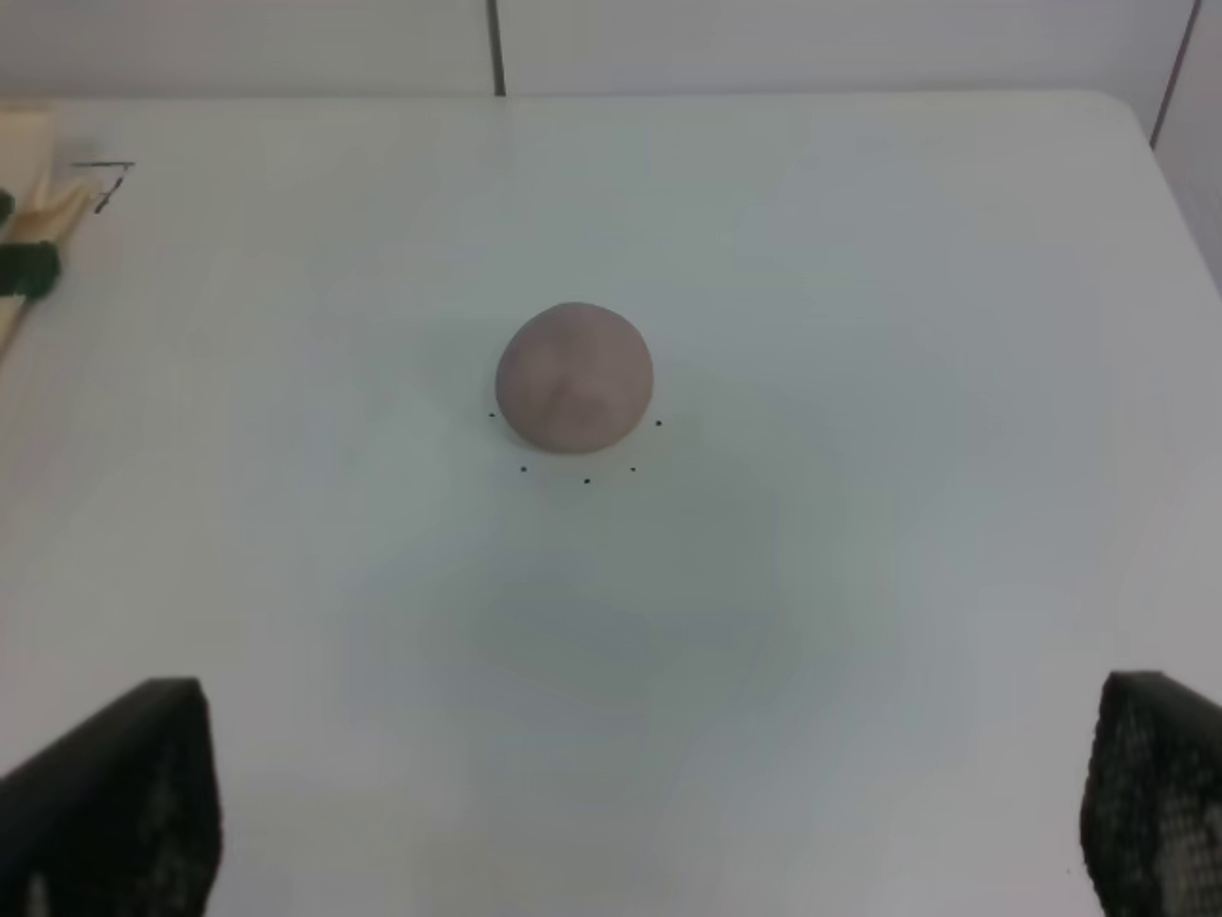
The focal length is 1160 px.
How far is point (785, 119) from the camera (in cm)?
68.9
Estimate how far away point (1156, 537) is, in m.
0.473
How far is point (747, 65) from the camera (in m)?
0.710
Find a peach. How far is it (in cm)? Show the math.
Pixel: (573, 377)
Edges: (540, 450), (609, 312)
Size in pixels = √((609 − 540)² + (450 − 312)²) = 154 px
True size ≈ 6.6 cm
Depth = focal length × true size ÷ size in pixels = 1160 × 6.6 ÷ 154 = 49.7 cm
